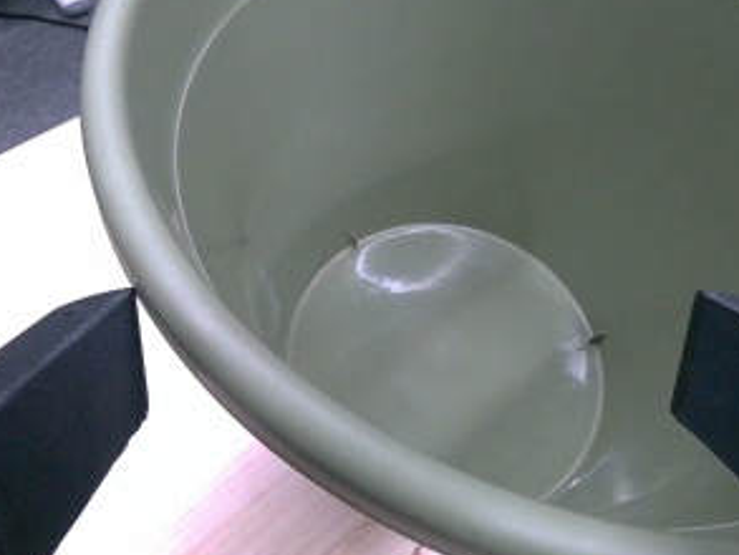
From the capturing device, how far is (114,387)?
76 mm

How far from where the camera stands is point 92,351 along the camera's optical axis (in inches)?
2.77

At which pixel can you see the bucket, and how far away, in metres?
[205,334], 0.078 metres

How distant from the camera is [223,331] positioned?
0.079 m

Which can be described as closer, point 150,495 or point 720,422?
point 720,422

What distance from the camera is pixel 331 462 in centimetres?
7.1

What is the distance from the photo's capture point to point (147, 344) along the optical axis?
0.948ft

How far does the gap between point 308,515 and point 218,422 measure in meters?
0.063

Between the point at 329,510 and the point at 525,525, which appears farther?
the point at 329,510

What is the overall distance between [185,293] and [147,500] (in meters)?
0.216

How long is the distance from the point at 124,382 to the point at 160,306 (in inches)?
0.47

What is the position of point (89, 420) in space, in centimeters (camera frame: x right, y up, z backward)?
(-3.6, -1.8, -7.0)

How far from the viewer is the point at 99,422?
0.238ft

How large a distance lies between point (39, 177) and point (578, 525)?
14.71 inches

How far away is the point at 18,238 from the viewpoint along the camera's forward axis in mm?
320

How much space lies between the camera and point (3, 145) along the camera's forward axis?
1.271 metres

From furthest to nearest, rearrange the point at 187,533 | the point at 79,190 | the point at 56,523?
the point at 79,190 → the point at 187,533 → the point at 56,523

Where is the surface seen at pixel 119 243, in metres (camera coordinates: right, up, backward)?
(-0.040, 0.005, -0.087)
